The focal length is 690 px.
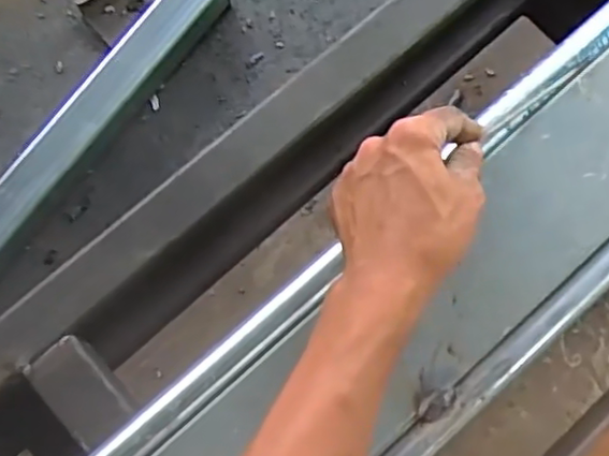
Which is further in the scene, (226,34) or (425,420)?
(226,34)

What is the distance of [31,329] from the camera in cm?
44.7

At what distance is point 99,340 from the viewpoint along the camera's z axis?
480mm

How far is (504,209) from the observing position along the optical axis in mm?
453

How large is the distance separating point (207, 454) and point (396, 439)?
11.7 centimetres

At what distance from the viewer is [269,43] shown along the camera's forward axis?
0.66 m

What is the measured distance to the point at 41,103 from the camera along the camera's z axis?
629mm

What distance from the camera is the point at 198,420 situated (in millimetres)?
421

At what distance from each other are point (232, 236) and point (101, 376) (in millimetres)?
145

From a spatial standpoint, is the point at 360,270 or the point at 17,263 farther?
the point at 17,263

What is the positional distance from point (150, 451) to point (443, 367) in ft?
0.61

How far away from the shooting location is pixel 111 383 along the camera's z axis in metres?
0.46

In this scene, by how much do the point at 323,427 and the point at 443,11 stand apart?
326mm

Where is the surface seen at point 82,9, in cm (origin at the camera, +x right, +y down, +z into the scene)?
(-20.7, -20.4, 63.9)

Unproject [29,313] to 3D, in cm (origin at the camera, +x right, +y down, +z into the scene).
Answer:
(-17.9, 5.6, 44.6)

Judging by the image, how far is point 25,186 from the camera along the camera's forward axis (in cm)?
57.7

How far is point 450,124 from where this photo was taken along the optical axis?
405mm

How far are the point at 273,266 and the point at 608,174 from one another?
0.930 feet

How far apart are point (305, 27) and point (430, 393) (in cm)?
38.1

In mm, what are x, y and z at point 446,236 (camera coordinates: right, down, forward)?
(74, 5, 367)

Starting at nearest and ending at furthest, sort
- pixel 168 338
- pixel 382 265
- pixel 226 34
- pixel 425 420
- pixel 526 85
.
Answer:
pixel 382 265, pixel 425 420, pixel 526 85, pixel 168 338, pixel 226 34

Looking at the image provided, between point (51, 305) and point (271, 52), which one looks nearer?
point (51, 305)

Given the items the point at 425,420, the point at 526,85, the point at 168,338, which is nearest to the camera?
the point at 425,420
